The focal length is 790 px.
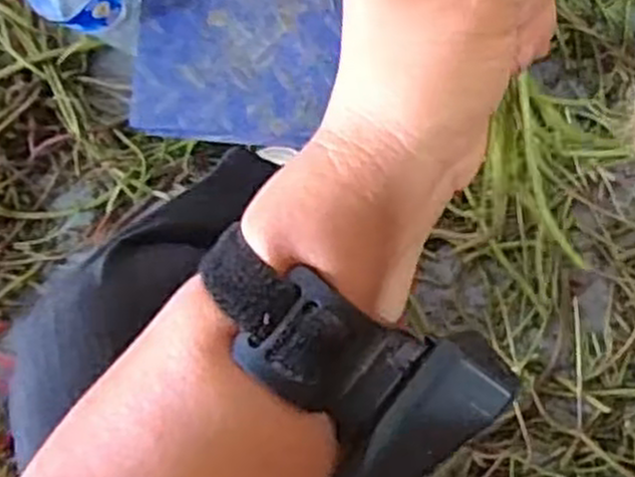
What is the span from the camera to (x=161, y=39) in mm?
718

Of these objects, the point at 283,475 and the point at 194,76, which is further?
the point at 194,76

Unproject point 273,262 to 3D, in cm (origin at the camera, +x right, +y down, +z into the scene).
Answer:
(-1.3, 0.7, 24.7)

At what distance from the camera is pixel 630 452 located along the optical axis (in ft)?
2.281

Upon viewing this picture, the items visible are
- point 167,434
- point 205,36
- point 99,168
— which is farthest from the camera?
point 99,168

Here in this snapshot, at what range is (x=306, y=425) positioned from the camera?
26.4 cm

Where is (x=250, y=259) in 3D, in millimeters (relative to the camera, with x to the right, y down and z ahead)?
(-20, 6, 251)

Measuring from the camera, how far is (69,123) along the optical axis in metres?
0.828

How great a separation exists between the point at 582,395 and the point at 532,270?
0.123 m

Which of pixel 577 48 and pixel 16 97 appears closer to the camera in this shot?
pixel 577 48

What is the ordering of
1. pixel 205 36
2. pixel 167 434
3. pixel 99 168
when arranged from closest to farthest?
pixel 167 434 < pixel 205 36 < pixel 99 168

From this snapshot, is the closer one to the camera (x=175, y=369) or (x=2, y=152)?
(x=175, y=369)

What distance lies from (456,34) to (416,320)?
552 mm

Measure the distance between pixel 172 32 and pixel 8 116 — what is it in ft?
0.735

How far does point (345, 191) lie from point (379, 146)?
0.057ft

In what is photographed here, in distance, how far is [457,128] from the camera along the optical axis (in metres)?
0.238

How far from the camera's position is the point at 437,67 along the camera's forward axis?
0.223 meters

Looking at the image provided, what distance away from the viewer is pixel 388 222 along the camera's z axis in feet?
0.809

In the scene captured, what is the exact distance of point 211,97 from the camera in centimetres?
69.4

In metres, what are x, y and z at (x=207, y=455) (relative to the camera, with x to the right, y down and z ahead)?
(-0.033, 0.066, 0.251)

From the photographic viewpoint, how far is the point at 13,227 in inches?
33.48

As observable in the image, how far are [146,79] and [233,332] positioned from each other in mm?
517
